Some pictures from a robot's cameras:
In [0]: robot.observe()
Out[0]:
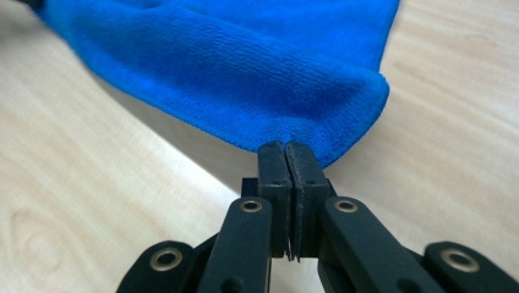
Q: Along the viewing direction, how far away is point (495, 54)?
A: 18.5 centimetres
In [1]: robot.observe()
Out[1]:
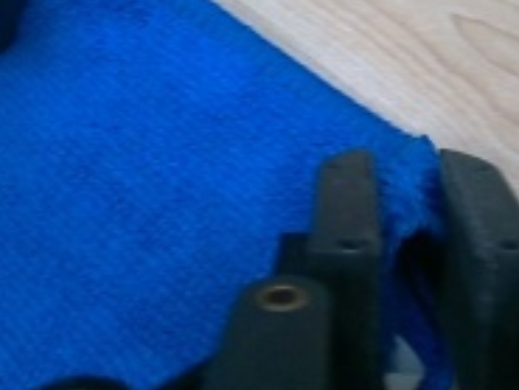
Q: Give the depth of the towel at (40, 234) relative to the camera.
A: 10.5 centimetres
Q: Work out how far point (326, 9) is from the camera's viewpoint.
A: 13.3 centimetres
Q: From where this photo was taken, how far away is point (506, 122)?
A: 11.4 centimetres
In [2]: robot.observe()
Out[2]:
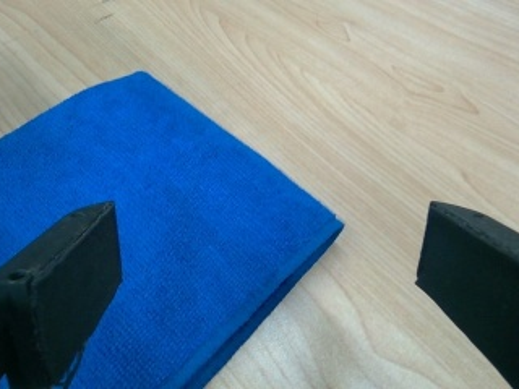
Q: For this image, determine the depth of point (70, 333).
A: 6.7 centimetres
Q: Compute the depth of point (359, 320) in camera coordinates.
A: 15.4 centimetres
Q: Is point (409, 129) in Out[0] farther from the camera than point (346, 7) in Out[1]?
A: yes
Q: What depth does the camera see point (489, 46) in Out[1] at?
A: 12.0 centimetres
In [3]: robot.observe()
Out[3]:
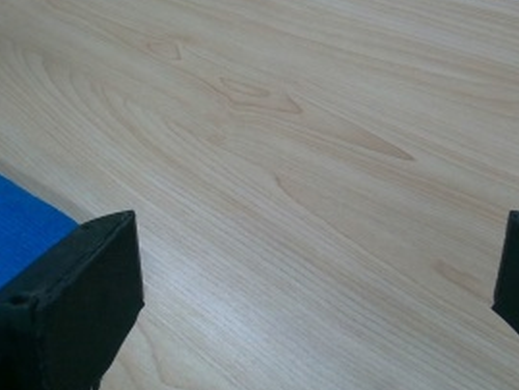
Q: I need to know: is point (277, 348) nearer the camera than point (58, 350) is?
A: no
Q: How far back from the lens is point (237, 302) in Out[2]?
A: 13.8 centimetres
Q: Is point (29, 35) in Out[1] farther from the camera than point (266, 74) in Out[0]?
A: no
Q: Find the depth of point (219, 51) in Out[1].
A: 11.6 centimetres
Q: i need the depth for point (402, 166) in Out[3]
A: 22.1 centimetres
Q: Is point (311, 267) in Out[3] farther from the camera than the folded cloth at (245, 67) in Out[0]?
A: yes
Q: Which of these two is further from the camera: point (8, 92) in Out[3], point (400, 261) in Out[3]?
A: point (8, 92) in Out[3]
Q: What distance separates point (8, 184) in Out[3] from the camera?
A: 21.2 centimetres
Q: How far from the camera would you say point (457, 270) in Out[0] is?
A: 5.1 centimetres
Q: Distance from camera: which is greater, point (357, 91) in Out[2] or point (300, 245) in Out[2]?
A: point (357, 91) in Out[2]
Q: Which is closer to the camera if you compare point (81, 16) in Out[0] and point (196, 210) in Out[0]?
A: point (196, 210) in Out[0]
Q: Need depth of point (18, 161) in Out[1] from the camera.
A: 11.2 centimetres
